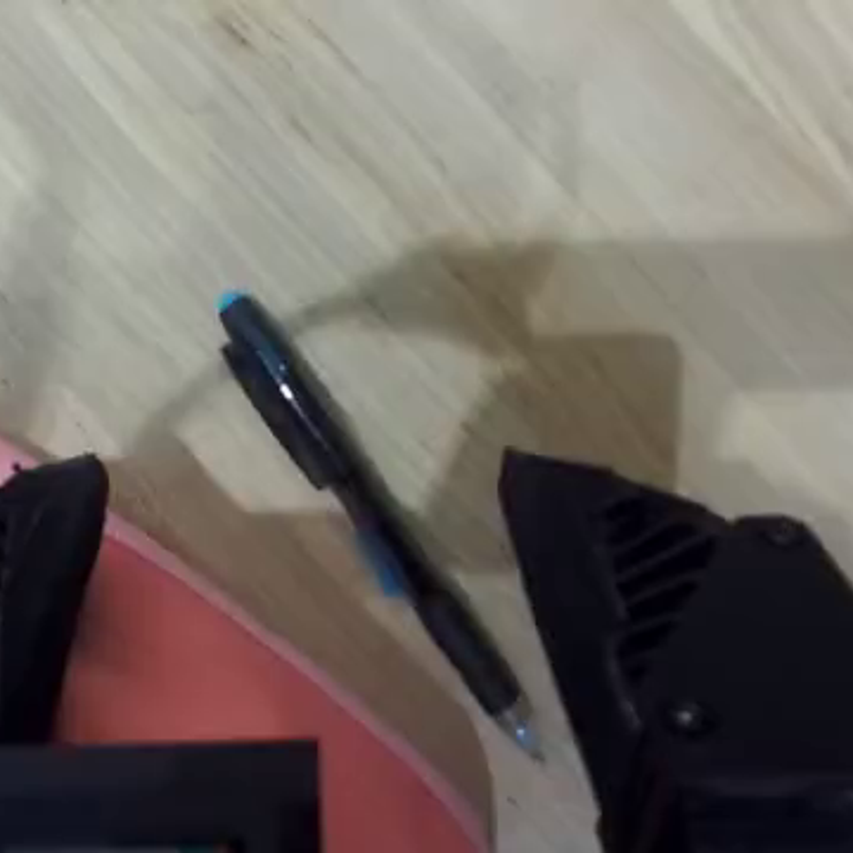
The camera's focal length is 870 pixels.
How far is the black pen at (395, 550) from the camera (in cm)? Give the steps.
Physical span ≈ 14.9 cm
Edge pixels: (220, 298), (537, 756)
Apparent span = √((537 - 220)² + (756 - 298)²) = 557 px
Distance from the camera = focal length × physical span / apparent span = 870 × 14.9 / 557 = 23.3 cm
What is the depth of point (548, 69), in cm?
21.5
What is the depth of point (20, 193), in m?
0.25
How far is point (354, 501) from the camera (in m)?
0.23
